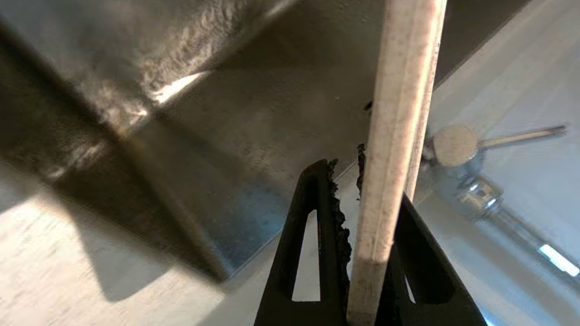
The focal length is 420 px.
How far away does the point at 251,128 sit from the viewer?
0.449 meters

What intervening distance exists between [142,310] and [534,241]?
365mm

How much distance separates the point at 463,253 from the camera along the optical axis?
0.457 metres

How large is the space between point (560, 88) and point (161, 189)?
19.84 inches

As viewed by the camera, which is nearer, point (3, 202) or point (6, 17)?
point (3, 202)

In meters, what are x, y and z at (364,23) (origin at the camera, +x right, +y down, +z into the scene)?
(0.084, -0.156, 0.481)

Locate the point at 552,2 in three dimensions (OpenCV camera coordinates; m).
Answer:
(0.311, -0.191, 0.494)

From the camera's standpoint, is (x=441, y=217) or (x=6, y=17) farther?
(x=441, y=217)

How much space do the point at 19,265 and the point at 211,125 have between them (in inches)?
11.67

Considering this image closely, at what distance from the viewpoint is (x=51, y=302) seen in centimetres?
19.7

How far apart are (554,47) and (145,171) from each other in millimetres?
534

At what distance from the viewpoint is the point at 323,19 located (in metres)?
0.486

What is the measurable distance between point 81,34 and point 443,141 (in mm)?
327

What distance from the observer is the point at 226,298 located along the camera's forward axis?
0.370 meters

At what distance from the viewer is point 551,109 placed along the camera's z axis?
52.0 centimetres

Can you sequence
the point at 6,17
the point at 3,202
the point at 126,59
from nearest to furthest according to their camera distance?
the point at 3,202
the point at 6,17
the point at 126,59

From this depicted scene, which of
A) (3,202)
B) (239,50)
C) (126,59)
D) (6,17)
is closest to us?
(3,202)

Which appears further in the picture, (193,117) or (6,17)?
(193,117)

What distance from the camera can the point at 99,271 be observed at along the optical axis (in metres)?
0.210

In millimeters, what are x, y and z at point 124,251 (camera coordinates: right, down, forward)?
(-84, 45, 215)

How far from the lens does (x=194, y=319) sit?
1.128 feet

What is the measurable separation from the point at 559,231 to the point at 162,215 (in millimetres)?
425

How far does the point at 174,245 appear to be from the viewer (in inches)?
12.28
